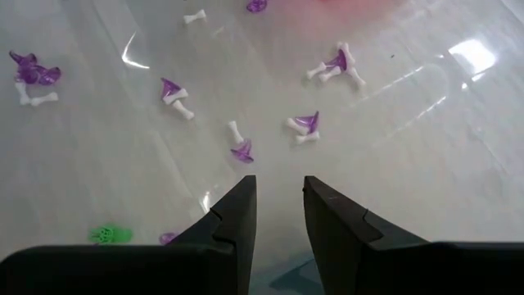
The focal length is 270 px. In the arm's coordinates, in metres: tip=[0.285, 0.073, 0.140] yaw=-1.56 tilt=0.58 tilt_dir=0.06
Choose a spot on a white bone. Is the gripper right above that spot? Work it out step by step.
White bone: pixel (312, 138)
Spot straight below the gripper: (277, 199)
Offset right in the image: about 0.035 m
Offset up in the image: about 0.061 m
Image right, in the arm's axes = (cos(yaw), sin(yaw)) = (cos(-1.56), sin(-1.56)) = (0.011, -1.000)
Image up, in the arm's axes = (-sin(yaw), cos(yaw)) = (1.000, 0.011)
Move = offset right * image right + offset up * image up = 0.035 * (0.011, -1.000) + 0.061 * (1.000, 0.011) = (0.061, -0.034) m
Target = tip + move = (0.285, 0.073) + (0.061, -0.034) = (0.346, 0.039) m
Distance to move = sqrt(0.061^2 + (-0.034)^2) = 0.070 m
Lined up (within 0.02 m)? 0.070 >= 0.02, so no
